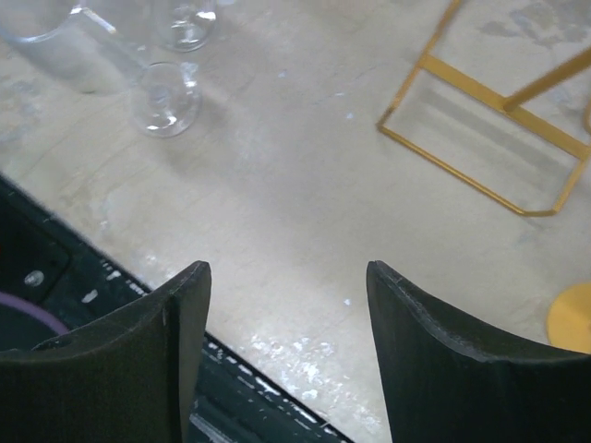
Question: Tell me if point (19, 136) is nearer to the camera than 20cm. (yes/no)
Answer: no

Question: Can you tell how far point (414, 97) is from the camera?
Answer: Approximately 35.8cm.

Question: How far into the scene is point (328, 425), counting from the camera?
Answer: That's 35.3cm.

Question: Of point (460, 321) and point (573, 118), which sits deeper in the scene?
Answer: Looks like point (573, 118).

